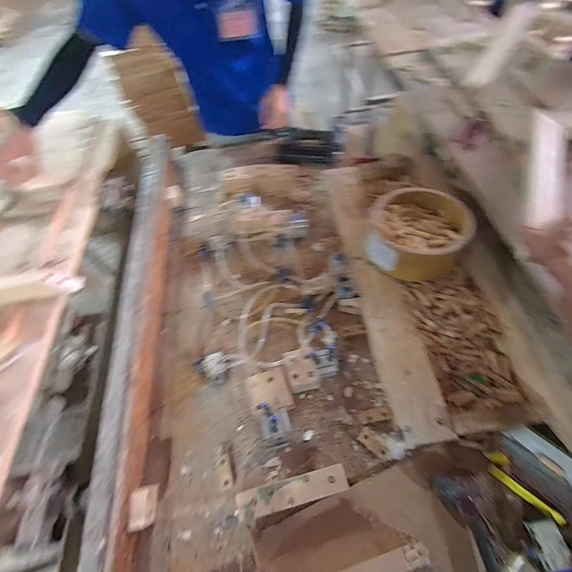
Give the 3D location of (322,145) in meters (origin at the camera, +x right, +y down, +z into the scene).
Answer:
(0.135, -0.516, 1.101)

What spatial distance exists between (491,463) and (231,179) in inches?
40.64

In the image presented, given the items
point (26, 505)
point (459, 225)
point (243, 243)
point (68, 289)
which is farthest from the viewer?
point (243, 243)

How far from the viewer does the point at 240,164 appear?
1.188 m

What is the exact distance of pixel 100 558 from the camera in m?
0.508

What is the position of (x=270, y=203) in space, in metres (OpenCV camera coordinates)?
(-0.052, -0.282, 1.023)

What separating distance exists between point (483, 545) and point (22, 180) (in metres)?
1.340

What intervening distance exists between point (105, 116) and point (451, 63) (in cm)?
207.7

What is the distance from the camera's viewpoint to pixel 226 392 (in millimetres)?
708

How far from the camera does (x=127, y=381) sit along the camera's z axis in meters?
0.656

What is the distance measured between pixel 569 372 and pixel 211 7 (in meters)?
1.177

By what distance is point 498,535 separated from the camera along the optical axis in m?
0.549

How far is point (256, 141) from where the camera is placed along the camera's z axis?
121.0 centimetres

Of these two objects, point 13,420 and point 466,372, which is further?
point 466,372

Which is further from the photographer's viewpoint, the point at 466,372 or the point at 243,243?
the point at 243,243

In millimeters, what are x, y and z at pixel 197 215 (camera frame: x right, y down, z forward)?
(-294, -234, 989)

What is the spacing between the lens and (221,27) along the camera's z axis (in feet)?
2.676

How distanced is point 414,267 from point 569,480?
0.510 meters

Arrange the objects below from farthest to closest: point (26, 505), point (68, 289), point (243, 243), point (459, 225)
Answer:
point (243, 243) > point (459, 225) > point (68, 289) > point (26, 505)

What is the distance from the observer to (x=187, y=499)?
0.612 metres

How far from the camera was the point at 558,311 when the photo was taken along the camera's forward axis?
0.564 m

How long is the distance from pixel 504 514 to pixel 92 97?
2654mm
